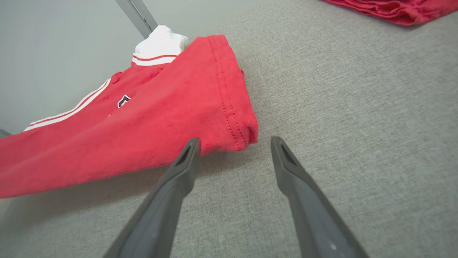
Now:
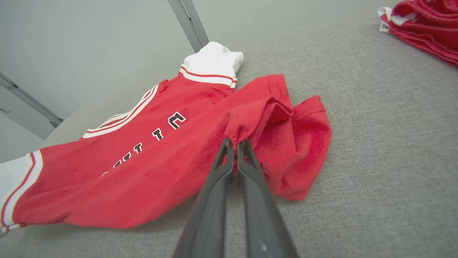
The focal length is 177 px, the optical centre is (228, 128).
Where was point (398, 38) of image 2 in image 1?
[322, 0]
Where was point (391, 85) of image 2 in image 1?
[313, 41]
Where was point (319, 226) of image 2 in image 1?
[246, 178]
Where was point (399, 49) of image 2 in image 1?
[322, 10]
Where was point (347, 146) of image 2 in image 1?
[272, 101]
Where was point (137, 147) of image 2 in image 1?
hidden
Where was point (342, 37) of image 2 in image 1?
[275, 8]
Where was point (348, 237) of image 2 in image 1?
[272, 182]
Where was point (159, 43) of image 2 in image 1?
[113, 43]
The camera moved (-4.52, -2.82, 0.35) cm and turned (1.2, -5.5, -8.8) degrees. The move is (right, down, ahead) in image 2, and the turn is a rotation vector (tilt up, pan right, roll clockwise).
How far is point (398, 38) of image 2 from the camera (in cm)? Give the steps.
Same point in image 1: (322, 0)
Lens distortion: too large to triangulate
Depth by eye ≈ 21.3 cm
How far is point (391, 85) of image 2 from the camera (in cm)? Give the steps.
Same point in image 1: (313, 41)
Lens distortion: too large to triangulate
Depth by eye ≈ 17.2 cm
